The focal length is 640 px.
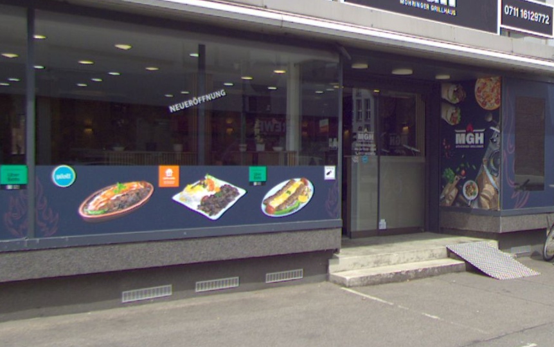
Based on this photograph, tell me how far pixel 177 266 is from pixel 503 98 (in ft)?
17.2

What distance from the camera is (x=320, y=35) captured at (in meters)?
7.22

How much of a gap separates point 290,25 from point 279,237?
217 centimetres

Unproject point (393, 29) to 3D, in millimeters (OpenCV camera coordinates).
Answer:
(1419, -1683, 7643)

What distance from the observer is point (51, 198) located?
583 cm

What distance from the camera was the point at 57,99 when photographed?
15.3m

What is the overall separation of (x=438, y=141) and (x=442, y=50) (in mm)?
2486

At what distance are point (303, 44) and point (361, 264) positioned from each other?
2615mm

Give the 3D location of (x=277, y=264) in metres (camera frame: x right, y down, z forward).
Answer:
(0.02, 0.96, 7.15)

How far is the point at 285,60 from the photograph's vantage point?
28.1 ft

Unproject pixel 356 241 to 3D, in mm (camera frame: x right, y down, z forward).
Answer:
(1110, 901, 8740)

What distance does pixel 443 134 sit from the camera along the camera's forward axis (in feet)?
32.0

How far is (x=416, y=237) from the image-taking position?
906 centimetres

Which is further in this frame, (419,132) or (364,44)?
(419,132)

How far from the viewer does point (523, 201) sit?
9.16 m

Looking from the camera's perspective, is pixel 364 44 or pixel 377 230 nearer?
pixel 364 44

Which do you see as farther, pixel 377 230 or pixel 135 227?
pixel 377 230

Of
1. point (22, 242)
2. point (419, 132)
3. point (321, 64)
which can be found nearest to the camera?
point (22, 242)

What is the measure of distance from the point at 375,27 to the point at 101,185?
360 cm

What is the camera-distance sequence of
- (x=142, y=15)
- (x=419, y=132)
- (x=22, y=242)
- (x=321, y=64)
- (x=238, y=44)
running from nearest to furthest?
(x=22, y=242), (x=142, y=15), (x=238, y=44), (x=321, y=64), (x=419, y=132)

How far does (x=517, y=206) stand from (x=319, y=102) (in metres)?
7.25

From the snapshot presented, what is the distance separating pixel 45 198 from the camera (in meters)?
5.81

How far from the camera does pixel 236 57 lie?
8.36m
